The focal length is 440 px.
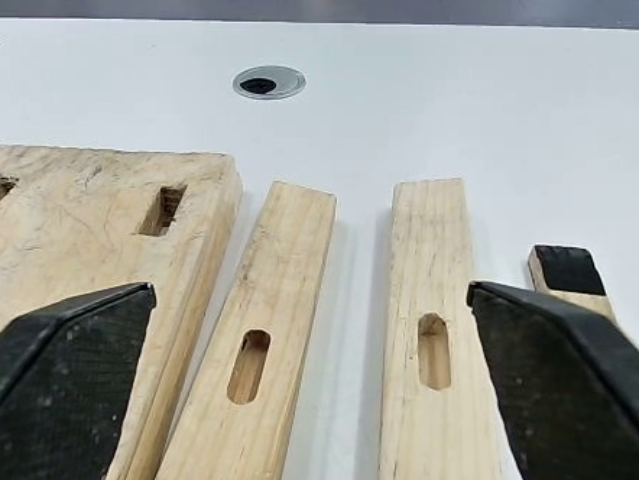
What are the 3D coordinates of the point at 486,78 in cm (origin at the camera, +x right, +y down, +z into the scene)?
(13.5, -13.0, 36.7)

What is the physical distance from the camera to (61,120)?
324 millimetres

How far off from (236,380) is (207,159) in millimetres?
132

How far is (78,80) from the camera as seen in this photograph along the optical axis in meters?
0.370

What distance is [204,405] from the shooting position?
0.145 meters

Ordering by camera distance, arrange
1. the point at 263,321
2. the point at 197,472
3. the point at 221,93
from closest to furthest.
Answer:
1. the point at 197,472
2. the point at 263,321
3. the point at 221,93

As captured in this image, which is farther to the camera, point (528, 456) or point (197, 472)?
point (197, 472)

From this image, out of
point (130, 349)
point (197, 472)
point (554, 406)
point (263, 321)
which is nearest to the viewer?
point (554, 406)

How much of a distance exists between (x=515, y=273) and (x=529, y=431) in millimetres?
157

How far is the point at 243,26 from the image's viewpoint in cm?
44.9

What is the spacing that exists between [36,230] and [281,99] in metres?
0.204

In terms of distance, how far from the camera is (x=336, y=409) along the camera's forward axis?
0.545 ft

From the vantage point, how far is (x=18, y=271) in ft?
0.598

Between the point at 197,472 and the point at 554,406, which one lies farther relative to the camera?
the point at 197,472

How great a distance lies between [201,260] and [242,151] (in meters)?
0.124

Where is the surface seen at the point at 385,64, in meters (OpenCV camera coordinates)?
(0.056, -0.150, 0.388)

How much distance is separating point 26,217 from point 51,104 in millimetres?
177

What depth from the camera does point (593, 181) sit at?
27.0cm

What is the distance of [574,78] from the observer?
1.199 ft

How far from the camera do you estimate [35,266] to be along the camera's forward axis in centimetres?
18.4

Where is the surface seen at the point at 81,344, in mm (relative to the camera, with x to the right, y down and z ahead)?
(-40, 18, 72)

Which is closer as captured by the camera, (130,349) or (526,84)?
(130,349)

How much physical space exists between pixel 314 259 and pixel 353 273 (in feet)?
0.099
